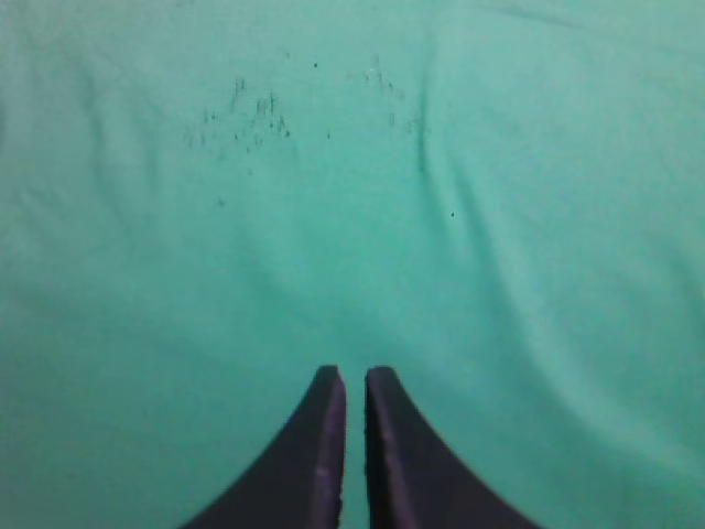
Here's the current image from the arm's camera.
A string stretched from the cloth near (248, 116) to the spot at pixel (431, 332) would measure 6.0 inches.
From where the picture was taken, the spot at pixel (610, 352) is about 10.3 inches away.
The spot at pixel (431, 332) and the spot at pixel (332, 390) differ in depth, and the closer of them is the spot at pixel (332, 390).
The camera depth at the cloth near (248, 116) is 11.7 inches.
The distance between the lens and the spot at pixel (499, 322) is 10.4 inches.
From where the picture was taken, the spot at pixel (685, 310) is about 10.5 inches away.
